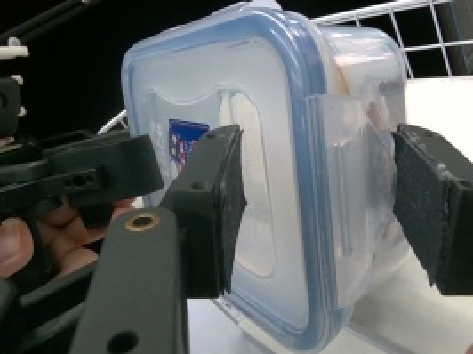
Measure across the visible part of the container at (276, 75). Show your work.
Actual span ≈ 9.4 cm
Edge pixels: (220, 11), (375, 283)
Span in pixels = √((375 − 220)² + (283 − 11)²) = 313 px
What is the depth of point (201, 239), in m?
0.074
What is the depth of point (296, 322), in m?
0.111
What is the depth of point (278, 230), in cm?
10.7
